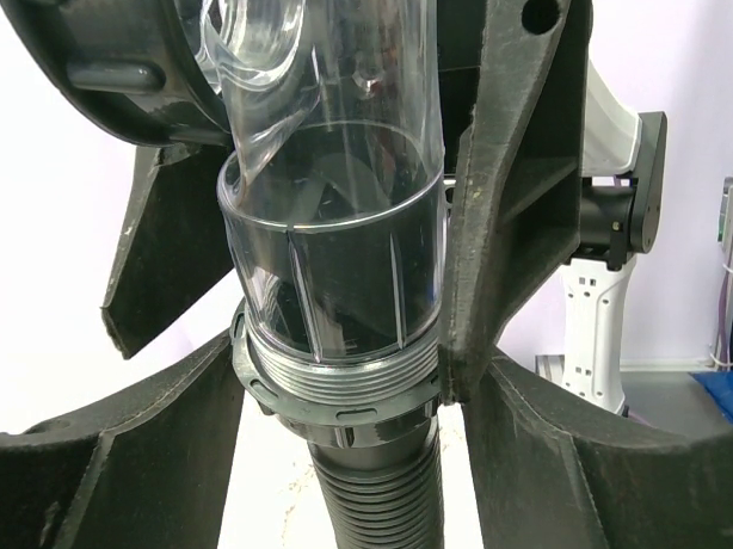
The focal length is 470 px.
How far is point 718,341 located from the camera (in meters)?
0.757

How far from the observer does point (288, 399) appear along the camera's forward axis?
0.107m

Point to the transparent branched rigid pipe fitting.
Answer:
[334, 253]

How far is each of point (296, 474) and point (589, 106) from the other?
25.07 inches

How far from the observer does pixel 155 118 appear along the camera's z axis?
97 millimetres

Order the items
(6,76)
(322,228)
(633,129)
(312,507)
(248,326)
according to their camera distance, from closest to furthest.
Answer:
(322,228)
(248,326)
(633,129)
(312,507)
(6,76)

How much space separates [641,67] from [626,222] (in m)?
0.370

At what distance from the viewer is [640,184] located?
407 mm

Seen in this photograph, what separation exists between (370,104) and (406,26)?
0.047 feet

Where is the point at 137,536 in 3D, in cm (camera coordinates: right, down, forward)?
(-3.8, 4.4, 7.7)

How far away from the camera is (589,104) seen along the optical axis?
0.334 m

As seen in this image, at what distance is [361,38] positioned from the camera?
81 millimetres

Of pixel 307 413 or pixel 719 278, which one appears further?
pixel 719 278

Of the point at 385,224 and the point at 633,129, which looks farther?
the point at 633,129

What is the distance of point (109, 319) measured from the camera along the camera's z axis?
11.4 cm

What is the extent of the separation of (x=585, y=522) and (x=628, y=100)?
755 millimetres

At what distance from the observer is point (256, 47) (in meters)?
0.082

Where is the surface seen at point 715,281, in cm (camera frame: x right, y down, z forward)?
(56.6, 1.1, 74.1)
